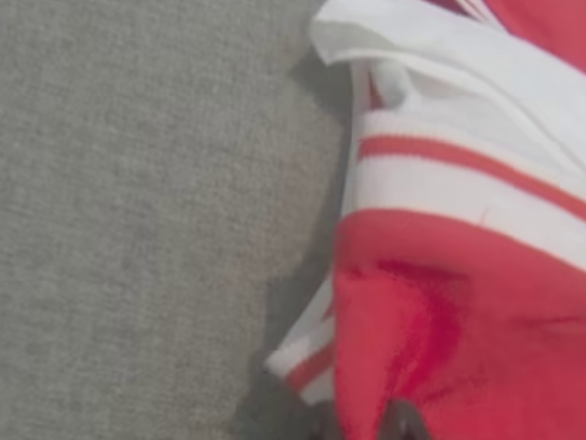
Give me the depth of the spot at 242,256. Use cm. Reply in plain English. About 14.5 centimeters from the camera.
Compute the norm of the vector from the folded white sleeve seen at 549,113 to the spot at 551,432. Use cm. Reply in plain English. I'd say 7.2 centimeters.
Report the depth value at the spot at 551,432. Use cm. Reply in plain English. The camera is 11.6 centimeters from the spot at 551,432.
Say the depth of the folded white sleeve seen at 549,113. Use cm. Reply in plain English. 15.6 centimeters, roughly.
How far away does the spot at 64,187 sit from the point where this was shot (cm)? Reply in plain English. I'd say 14.0 centimeters.
